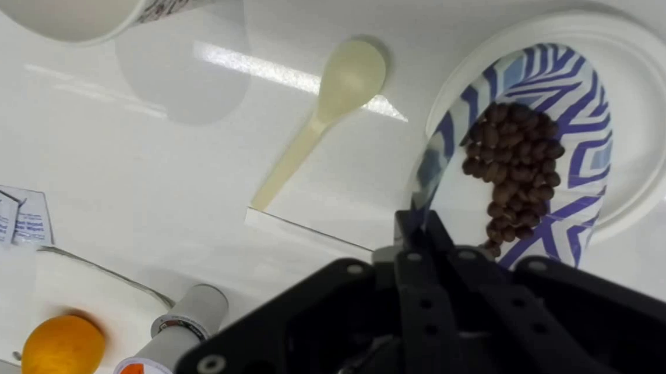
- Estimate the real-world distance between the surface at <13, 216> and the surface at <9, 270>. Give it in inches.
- Approx. 2.6 inches.
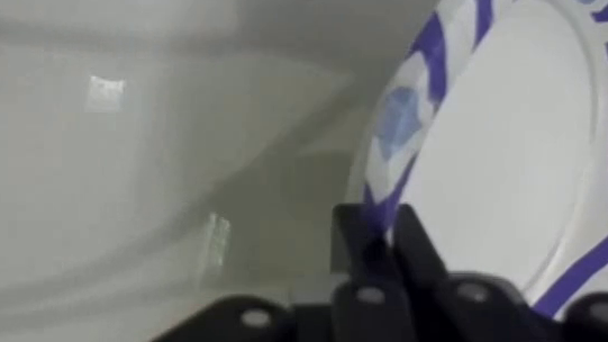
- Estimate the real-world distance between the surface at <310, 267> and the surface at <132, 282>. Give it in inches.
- Approx. 2.3 inches.
